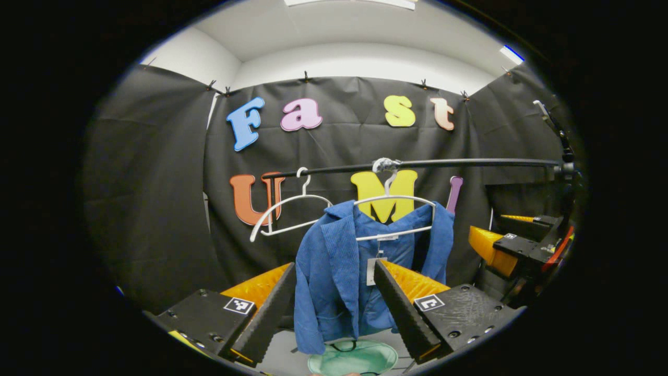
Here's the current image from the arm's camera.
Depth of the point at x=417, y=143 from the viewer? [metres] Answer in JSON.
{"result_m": 0.793}
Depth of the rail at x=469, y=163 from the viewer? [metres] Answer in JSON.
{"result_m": 0.228}
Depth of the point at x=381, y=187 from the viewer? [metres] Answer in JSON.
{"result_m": 0.769}
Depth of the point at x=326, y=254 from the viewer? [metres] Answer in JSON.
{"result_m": 0.282}
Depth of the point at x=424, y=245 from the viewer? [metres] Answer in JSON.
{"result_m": 0.360}
